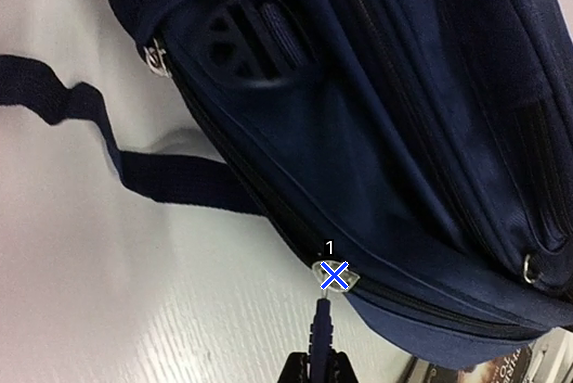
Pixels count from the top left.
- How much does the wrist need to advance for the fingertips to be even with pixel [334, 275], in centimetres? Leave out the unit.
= 2.0
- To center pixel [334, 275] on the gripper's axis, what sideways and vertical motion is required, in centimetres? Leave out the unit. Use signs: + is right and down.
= (+0.3, -1.6)
